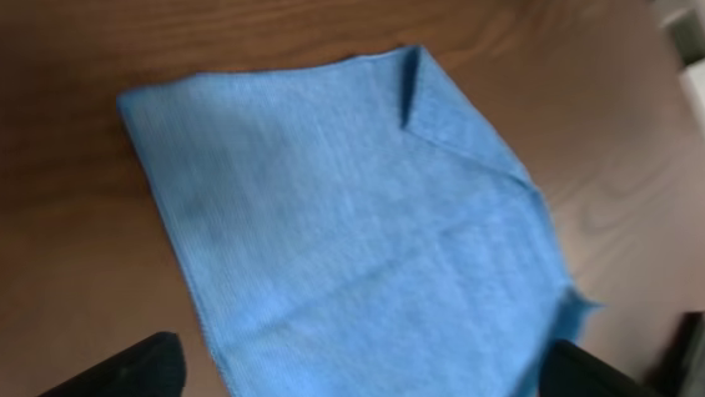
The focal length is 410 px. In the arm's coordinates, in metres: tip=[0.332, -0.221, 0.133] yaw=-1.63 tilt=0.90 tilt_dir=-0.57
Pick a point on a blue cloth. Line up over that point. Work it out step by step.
Blue cloth: pixel (351, 201)
Spot straight below the gripper: (212, 343)
Error right in the image ≈ 0.079 m
Error up in the image ≈ 0.092 m
Image right, in the arm's axes = (cos(yaw), sin(yaw)) = (cos(-1.63), sin(-1.63)) = (-0.059, -0.998)
Image up, in the arm's axes = (-sin(yaw), cos(yaw)) = (0.998, -0.059)
Move = error right * image right + error up * image up = 0.079 * (-0.059, -0.998) + 0.092 * (0.998, -0.059) = (0.087, -0.084) m
New position = tip + move = (0.332, -0.221) + (0.087, -0.084) = (0.419, -0.305) m
Distance to move = sqrt(0.087^2 + (-0.084)^2) = 0.121 m
Lined up before moving (within 0.02 m)? 0.121 >= 0.02, so no
